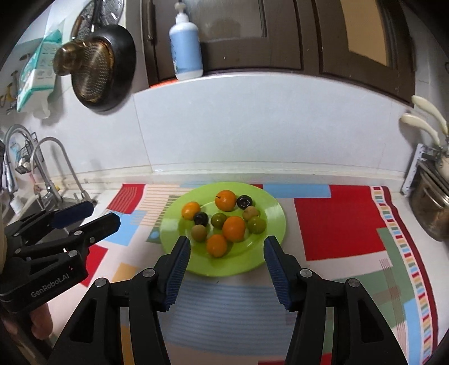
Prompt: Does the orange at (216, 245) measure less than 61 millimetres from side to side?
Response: yes

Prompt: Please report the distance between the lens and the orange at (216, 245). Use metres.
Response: That's 0.239 metres.

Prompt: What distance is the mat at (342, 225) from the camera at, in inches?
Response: The mat at (342, 225) sits about 10.7 inches away.

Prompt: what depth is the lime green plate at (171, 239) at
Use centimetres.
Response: The camera is 27.1 centimetres from the lime green plate at (171, 239).

